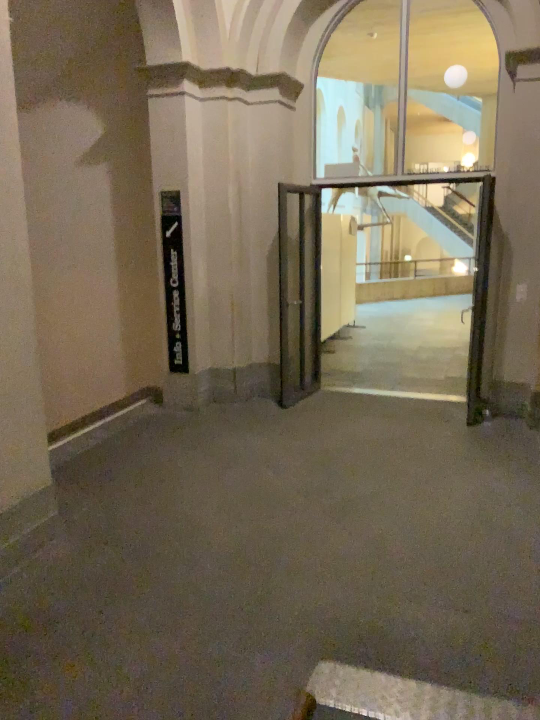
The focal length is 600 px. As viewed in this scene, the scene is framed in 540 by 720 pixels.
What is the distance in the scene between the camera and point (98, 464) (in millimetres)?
4531

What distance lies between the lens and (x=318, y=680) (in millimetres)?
2328

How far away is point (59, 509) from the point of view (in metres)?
3.77

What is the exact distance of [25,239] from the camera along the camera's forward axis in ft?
10.3

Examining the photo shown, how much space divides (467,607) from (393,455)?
1.88 meters

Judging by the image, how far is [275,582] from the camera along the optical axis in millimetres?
3008

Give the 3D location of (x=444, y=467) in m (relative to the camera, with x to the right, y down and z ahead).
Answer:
(1.27, 0.80, 4.39)

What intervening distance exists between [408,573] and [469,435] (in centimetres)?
220

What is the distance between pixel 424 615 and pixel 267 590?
2.45 ft

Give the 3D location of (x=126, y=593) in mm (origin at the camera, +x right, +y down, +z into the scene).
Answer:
(-707, 1152, 2936)

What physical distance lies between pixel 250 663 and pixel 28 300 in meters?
2.07

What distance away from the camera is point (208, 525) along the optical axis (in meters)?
3.57

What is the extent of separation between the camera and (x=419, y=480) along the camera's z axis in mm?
4172

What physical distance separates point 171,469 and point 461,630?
7.87ft

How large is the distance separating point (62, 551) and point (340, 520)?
5.27 feet

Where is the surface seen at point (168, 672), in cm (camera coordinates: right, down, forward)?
(-41, 126, 241)

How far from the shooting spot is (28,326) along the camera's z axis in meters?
3.15

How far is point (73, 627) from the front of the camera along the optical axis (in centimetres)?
270
